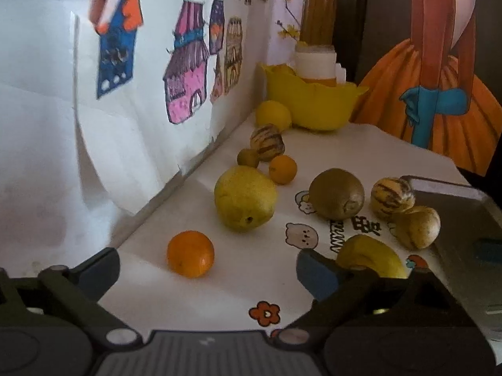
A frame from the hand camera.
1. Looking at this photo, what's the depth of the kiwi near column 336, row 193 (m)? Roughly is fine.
0.26 meters
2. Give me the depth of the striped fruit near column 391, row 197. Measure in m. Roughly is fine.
0.27 meters
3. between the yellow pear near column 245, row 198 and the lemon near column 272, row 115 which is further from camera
the lemon
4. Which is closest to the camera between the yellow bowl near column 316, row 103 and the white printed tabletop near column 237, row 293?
the white printed tabletop
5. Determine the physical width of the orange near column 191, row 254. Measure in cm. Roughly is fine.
3 centimeters
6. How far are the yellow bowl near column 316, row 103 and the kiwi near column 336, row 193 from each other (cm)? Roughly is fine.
27 centimeters
